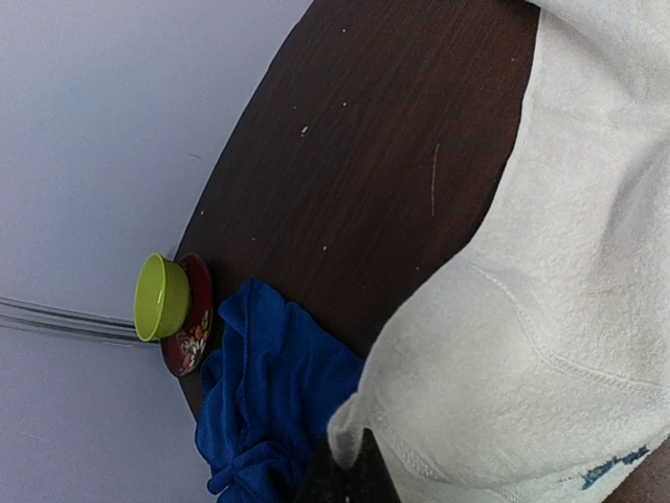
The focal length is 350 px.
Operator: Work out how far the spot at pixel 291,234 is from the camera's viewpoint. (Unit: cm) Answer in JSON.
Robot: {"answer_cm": 32.5}
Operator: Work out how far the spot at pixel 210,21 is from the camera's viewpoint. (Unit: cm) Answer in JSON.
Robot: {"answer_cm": 37.1}
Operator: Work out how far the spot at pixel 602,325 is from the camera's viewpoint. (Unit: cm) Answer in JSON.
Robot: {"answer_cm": 15.1}
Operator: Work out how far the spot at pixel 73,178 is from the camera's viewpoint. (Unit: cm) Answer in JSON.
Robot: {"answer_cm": 36.7}
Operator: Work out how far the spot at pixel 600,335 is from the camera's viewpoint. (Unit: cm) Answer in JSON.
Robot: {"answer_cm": 15.1}
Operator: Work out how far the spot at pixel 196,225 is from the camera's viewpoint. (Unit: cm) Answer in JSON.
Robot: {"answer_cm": 48.1}
